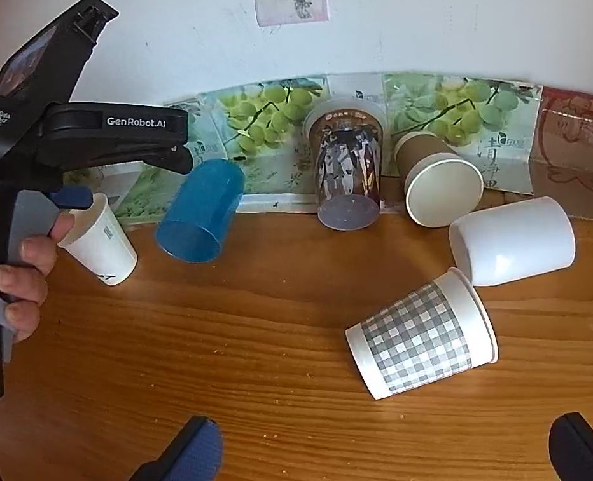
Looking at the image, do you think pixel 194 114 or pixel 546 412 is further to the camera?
pixel 194 114

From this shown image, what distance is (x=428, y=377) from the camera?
0.233m

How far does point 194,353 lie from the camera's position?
329mm

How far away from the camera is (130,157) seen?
21.3 cm

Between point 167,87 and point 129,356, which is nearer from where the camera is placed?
point 129,356

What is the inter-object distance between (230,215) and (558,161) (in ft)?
1.172

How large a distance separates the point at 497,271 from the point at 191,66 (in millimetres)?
391

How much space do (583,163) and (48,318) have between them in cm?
66.5

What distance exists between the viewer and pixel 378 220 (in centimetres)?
37.4

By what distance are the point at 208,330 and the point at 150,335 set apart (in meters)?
0.067

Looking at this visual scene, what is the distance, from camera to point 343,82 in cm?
38.6

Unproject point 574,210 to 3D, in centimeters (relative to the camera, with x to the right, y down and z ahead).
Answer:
(27.1, -4.0, 31.9)

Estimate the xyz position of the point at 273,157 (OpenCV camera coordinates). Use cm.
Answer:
(-3.1, -10.5, 48.8)

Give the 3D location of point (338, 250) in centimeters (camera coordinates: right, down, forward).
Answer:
(3.9, 0.9, 36.1)

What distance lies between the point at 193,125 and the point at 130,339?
0.272 meters

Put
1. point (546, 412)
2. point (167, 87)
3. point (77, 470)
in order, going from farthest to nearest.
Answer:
point (167, 87)
point (77, 470)
point (546, 412)

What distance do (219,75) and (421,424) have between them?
40.6 cm

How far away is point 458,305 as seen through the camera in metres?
0.222

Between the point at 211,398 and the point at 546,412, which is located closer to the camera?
the point at 546,412

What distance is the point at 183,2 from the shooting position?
35.6cm

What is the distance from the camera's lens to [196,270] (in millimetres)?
396

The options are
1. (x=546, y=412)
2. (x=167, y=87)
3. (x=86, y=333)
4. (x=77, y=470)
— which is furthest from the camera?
(x=167, y=87)

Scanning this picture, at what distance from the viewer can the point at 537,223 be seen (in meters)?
0.260
